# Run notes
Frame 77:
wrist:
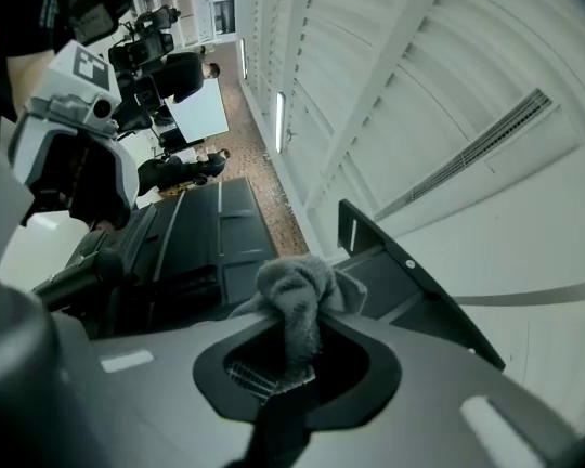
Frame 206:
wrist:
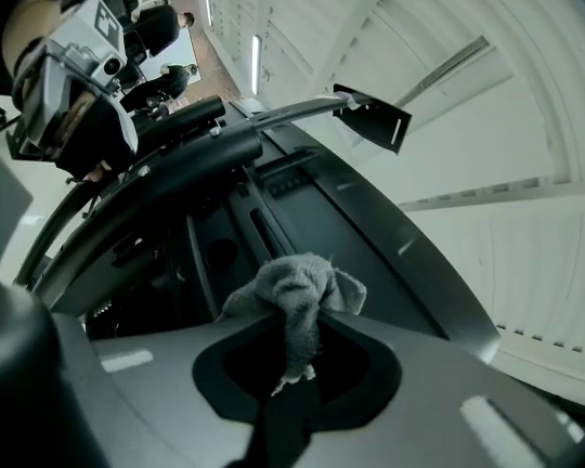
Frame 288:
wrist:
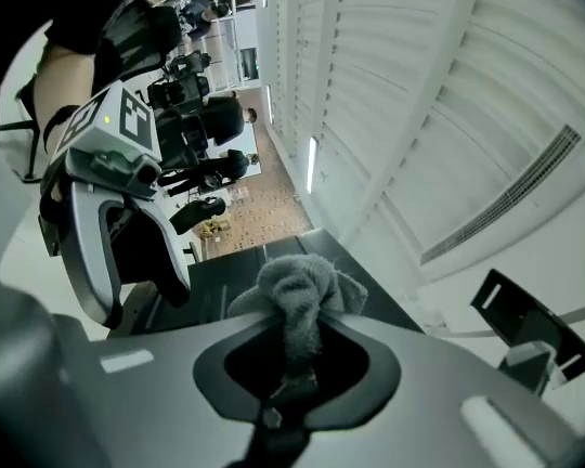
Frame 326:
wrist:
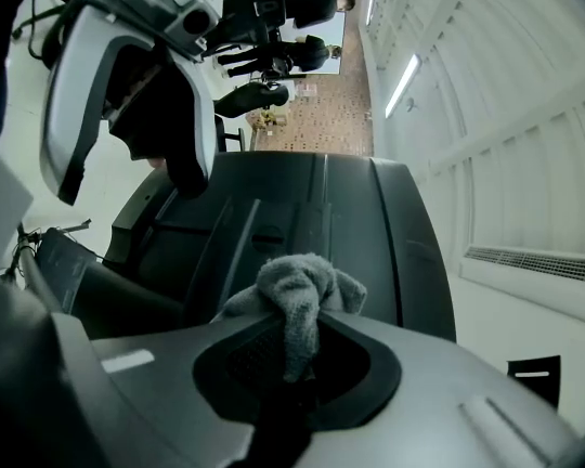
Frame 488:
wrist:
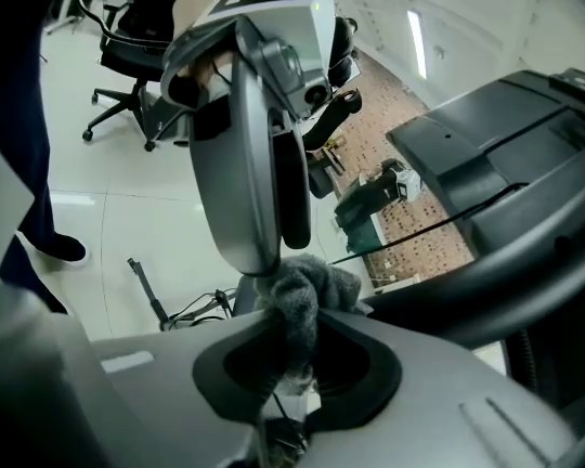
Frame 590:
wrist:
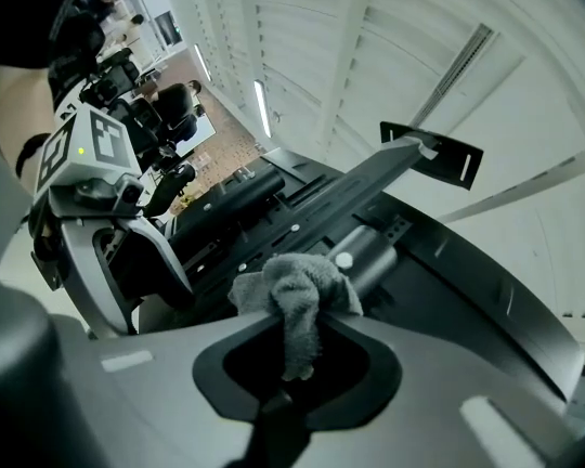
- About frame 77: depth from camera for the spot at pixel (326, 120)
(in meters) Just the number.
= 1.90
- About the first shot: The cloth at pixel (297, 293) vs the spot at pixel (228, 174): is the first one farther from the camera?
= no
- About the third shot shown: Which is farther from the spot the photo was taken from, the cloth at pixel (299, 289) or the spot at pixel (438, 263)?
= spot at pixel (438, 263)
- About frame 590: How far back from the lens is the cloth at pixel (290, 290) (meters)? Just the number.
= 0.10
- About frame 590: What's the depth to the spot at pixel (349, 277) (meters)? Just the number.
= 0.12
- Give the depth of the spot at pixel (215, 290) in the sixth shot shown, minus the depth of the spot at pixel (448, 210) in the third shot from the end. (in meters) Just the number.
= -1.17
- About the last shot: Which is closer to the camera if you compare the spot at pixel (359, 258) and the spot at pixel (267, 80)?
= spot at pixel (359, 258)
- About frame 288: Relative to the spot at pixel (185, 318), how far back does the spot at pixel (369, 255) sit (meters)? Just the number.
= 2.22
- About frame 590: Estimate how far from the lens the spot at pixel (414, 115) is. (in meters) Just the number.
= 0.82
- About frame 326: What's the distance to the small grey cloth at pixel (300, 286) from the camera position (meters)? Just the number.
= 0.10
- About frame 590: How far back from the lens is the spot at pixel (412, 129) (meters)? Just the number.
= 0.27
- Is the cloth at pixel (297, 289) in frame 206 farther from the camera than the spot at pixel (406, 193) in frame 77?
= no
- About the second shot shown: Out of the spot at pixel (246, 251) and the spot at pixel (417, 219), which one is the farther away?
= spot at pixel (417, 219)
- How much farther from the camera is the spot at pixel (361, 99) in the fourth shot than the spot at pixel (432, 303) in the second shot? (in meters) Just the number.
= 2.64
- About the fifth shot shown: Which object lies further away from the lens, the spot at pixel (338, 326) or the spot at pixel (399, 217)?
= spot at pixel (399, 217)
